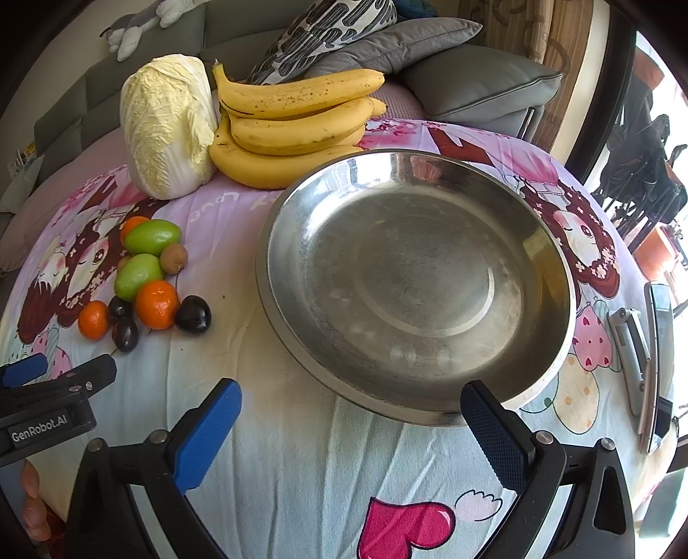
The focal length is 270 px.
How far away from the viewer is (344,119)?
22.2cm

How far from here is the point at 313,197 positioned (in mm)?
202

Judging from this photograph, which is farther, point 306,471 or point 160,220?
point 160,220

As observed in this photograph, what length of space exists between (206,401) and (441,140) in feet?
1.309

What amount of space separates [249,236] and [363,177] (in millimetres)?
115

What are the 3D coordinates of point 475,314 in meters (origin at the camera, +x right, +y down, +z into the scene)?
(0.090, 0.008, 0.173)

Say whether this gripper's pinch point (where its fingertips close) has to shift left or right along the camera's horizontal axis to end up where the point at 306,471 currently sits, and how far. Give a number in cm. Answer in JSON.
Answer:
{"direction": "left", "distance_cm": 2.4}

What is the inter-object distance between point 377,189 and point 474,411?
206mm

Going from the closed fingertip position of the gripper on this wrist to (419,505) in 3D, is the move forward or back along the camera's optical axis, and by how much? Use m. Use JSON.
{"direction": "back", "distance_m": 0.021}

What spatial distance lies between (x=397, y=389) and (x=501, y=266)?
13.8 centimetres

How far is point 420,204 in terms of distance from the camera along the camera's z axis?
22.9 cm

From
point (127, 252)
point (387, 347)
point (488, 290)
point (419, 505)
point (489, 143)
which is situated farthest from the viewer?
point (489, 143)

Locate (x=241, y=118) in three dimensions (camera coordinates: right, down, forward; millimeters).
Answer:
(-111, -191, 206)

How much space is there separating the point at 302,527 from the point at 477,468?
0.339 feet

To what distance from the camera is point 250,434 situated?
0.424 ft

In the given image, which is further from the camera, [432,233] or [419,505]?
[432,233]

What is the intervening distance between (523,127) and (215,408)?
0.643 metres

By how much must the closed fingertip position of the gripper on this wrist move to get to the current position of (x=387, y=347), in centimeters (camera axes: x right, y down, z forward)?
(2.3, -0.9, 3.3)

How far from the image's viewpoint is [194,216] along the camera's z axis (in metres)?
0.223

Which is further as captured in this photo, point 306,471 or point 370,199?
point 370,199

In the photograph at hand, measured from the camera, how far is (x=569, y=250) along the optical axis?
0.663ft

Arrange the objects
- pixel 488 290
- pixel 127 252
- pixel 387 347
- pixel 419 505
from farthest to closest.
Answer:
pixel 127 252 > pixel 488 290 > pixel 387 347 > pixel 419 505

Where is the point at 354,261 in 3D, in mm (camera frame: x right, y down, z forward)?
(4, -31, 195)

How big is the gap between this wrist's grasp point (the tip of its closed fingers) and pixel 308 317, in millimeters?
51

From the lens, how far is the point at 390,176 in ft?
0.753

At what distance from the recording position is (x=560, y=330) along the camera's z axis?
137 mm

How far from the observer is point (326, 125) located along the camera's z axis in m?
0.216
